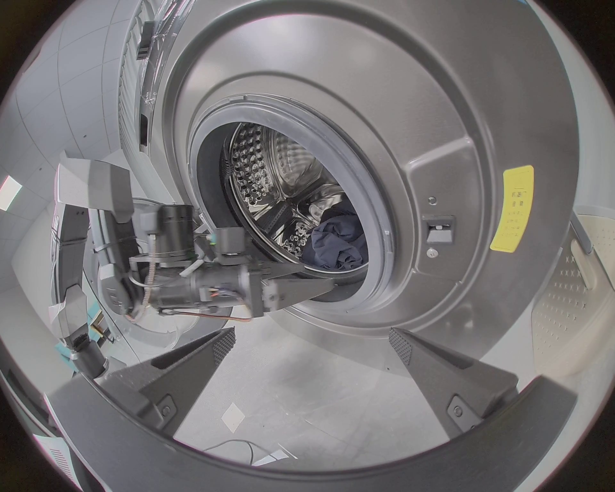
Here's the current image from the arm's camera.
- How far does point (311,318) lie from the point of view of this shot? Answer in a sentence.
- I'd say 35.1 cm.
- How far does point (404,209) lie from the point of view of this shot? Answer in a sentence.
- I'd say 10.6 cm.
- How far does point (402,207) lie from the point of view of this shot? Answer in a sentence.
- I'd say 10.6 cm.
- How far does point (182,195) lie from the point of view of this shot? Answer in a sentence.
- I'd say 30.6 cm.
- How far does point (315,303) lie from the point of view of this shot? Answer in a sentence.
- I'd say 29.5 cm.
